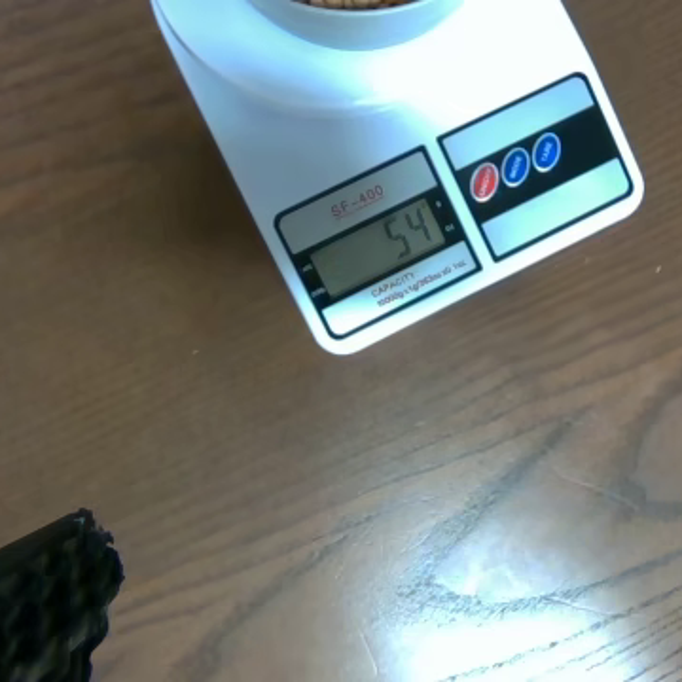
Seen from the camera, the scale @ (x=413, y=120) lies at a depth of 0.246 m.
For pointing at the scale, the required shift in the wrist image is up.
